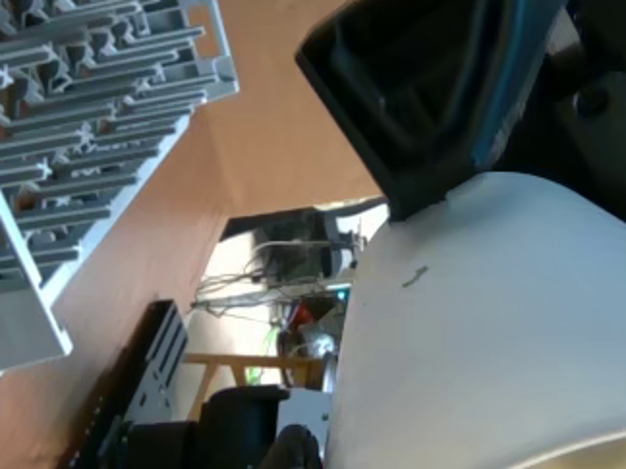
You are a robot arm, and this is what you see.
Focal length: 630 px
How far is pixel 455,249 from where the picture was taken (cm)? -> 10.6 cm
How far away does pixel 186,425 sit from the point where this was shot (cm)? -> 49.6 cm
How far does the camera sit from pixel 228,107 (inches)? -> 36.5 in
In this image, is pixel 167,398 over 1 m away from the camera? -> No
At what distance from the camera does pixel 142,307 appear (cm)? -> 65.1 cm
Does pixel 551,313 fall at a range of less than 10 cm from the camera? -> Yes
